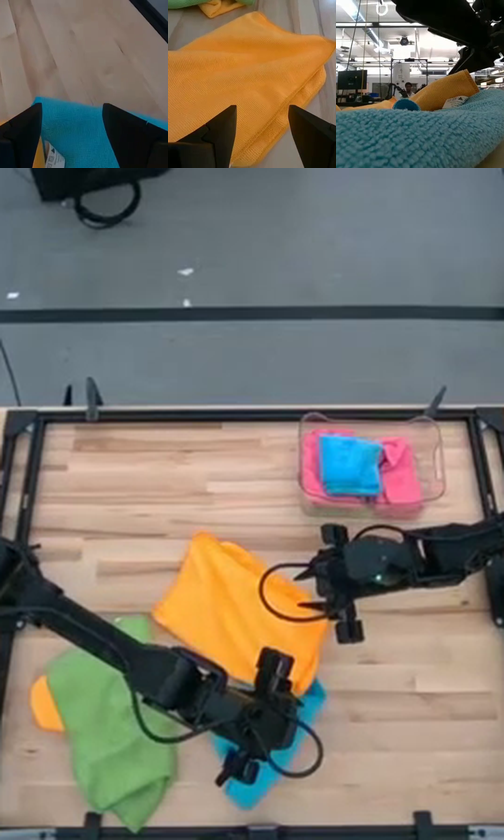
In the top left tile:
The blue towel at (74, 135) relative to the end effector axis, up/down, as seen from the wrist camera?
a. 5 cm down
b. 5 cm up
a.
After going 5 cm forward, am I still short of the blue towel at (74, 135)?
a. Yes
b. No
b.
